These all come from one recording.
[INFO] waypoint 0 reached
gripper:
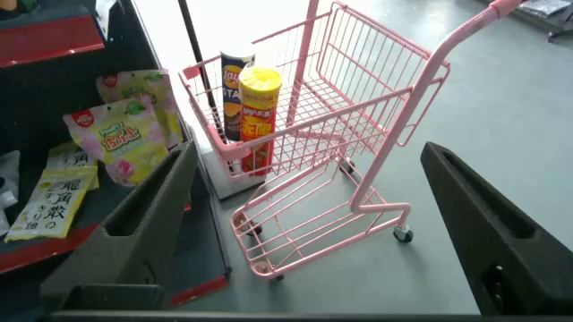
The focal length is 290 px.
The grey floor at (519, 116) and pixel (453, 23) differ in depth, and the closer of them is the grey floor at (519, 116).
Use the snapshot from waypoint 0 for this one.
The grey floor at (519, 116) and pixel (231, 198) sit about 1.8 m from each other.
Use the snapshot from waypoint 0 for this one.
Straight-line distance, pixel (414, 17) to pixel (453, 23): 0.3 m.
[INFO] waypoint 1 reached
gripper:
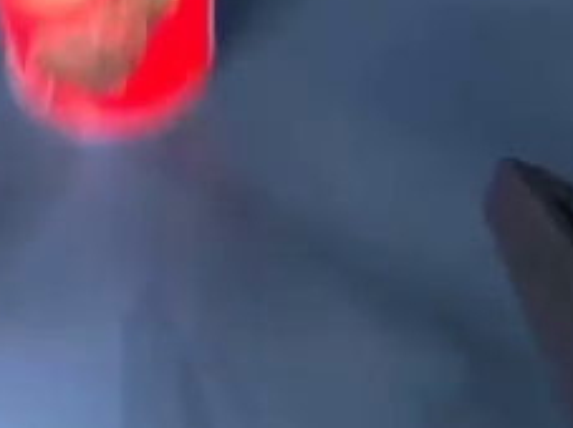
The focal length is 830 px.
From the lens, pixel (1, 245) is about 0.2 m away.
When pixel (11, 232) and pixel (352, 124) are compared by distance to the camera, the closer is pixel (11, 232).
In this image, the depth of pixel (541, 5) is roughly 0.3 m.
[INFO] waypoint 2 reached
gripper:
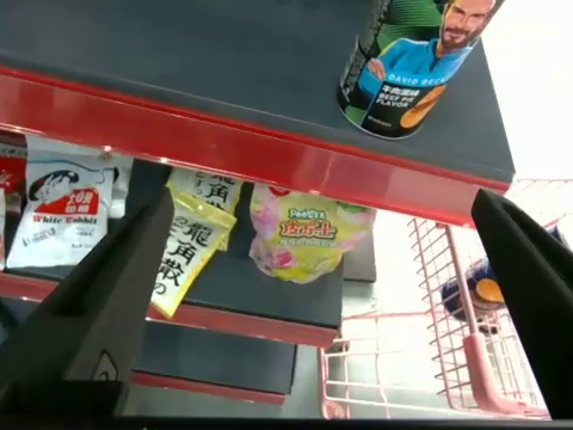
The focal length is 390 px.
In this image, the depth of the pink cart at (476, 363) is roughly 0.4 m.
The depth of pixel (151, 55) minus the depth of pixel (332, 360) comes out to -0.9 m.
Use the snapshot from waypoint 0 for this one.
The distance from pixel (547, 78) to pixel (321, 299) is 2.2 m.
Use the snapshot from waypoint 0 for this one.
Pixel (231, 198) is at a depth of 1.3 m.
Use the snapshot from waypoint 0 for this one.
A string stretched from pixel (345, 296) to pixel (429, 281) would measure 0.3 m.
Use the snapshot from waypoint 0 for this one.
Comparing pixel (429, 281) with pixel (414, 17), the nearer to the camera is pixel (429, 281).
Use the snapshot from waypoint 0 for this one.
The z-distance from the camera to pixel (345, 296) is 1.1 m.
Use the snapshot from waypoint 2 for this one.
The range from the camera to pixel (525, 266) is 0.1 m.
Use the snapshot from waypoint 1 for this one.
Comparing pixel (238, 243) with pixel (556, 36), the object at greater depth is pixel (556, 36).
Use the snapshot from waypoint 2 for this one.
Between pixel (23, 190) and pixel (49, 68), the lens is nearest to pixel (49, 68).
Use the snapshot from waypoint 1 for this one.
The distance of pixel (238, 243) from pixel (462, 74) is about 0.1 m.
